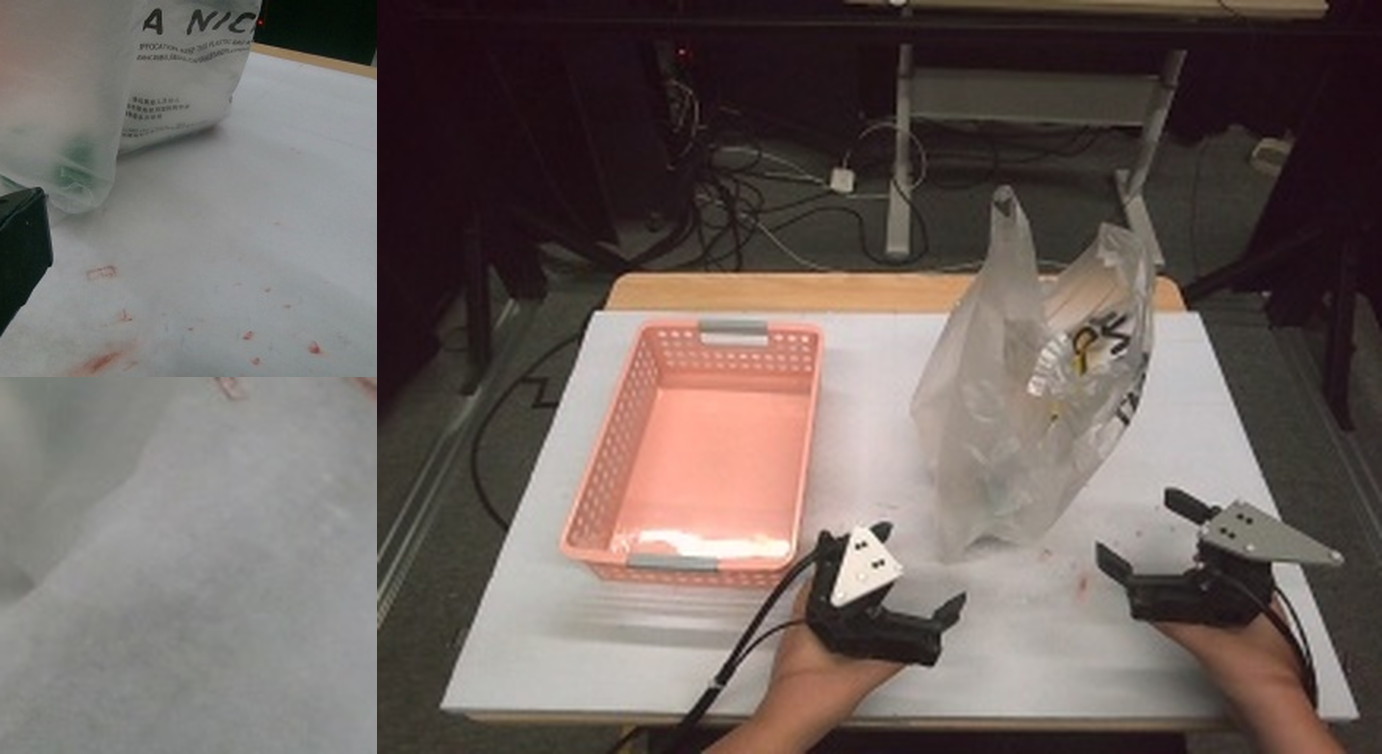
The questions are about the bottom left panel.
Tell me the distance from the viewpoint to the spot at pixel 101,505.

0.172m

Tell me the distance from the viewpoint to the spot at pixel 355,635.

0.165m

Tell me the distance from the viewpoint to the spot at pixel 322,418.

0.215m

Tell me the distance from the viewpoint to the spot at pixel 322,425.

0.213m

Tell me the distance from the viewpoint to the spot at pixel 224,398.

0.211m

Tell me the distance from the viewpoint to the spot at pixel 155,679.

0.145m

